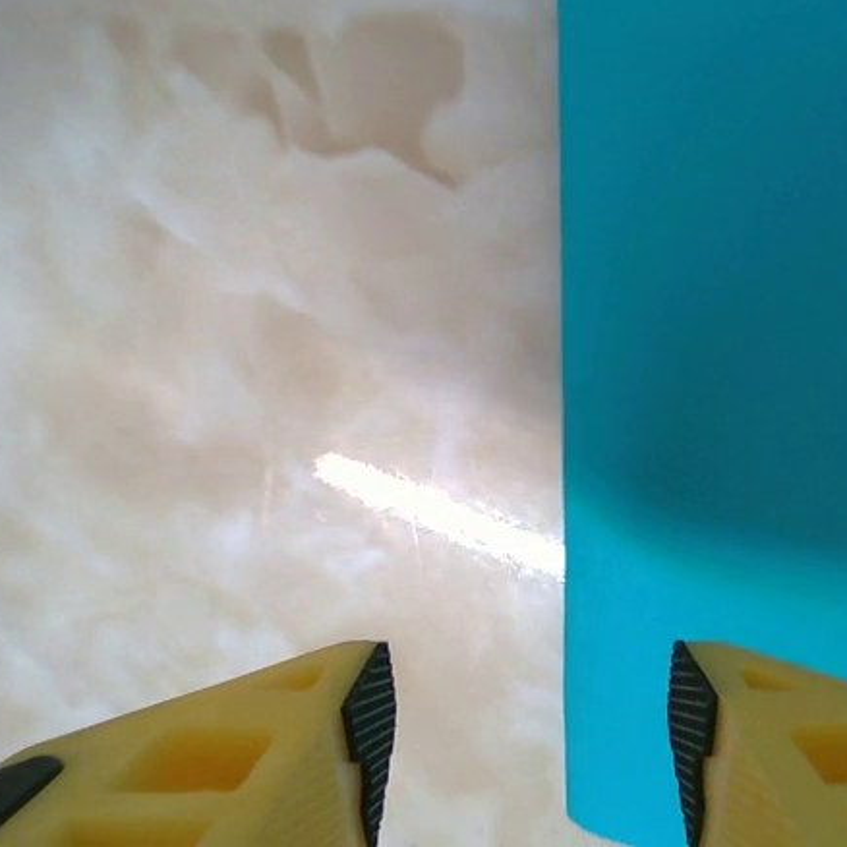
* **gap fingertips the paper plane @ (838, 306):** 7 cm.
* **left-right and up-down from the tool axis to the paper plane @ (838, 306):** Right 5 cm, up 3 cm.
